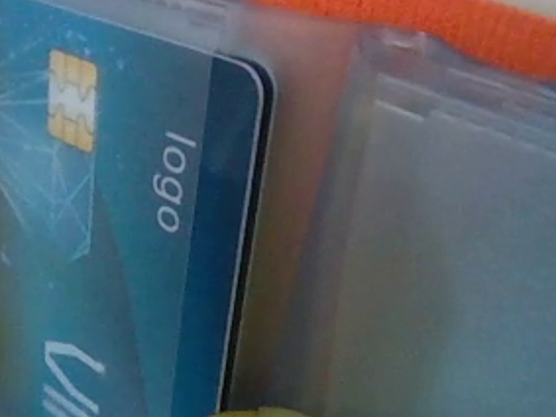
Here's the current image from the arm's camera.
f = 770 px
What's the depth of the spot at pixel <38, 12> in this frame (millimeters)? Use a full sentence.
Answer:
The spot at pixel <38, 12> lies at roughly 95 millimeters from the camera.
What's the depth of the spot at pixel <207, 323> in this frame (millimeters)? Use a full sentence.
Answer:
The spot at pixel <207, 323> lies at roughly 93 millimeters from the camera.
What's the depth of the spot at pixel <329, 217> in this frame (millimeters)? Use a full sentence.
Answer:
The spot at pixel <329, 217> lies at roughly 84 millimeters from the camera.
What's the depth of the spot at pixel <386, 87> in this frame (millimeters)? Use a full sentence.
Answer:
The spot at pixel <386, 87> lies at roughly 77 millimeters from the camera.
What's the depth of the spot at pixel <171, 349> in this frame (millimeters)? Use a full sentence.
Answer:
The spot at pixel <171, 349> lies at roughly 97 millimeters from the camera.
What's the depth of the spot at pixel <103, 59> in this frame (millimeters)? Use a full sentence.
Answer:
The spot at pixel <103, 59> lies at roughly 91 millimeters from the camera.
